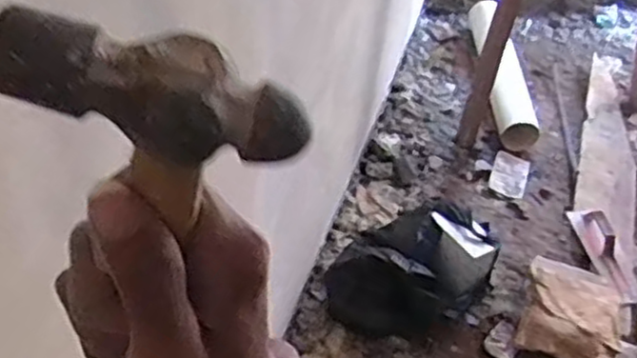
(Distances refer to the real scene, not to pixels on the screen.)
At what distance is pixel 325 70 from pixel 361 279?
1.566ft

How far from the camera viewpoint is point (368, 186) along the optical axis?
1.952 metres

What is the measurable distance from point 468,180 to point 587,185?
0.314 meters

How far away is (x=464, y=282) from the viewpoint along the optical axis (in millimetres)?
1651

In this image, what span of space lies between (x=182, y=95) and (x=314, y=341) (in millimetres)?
1524

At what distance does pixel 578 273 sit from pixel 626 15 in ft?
3.479

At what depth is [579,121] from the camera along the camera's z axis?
7.207 ft

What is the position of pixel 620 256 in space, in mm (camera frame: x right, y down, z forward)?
(737, 190, 1776)

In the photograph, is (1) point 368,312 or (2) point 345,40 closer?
(2) point 345,40

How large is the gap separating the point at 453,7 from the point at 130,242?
2337 millimetres

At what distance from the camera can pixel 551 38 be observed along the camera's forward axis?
2.411m

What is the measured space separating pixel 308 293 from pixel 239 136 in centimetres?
155.6

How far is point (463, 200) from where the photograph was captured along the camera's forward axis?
1.992 meters

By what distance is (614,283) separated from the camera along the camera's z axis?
5.642 ft

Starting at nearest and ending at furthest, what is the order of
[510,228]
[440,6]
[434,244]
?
[434,244]
[510,228]
[440,6]

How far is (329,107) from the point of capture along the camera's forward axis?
1.579 meters

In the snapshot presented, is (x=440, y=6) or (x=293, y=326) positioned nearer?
(x=293, y=326)

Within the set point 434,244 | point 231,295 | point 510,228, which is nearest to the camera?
point 231,295

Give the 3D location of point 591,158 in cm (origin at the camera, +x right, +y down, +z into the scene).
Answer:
(75.7, -5.7, 202.5)

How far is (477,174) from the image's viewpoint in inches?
80.13

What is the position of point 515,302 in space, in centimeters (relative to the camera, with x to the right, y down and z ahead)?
(47.1, 29.5, 175.2)

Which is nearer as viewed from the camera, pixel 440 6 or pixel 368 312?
pixel 368 312

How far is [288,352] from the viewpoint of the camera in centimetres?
34.1
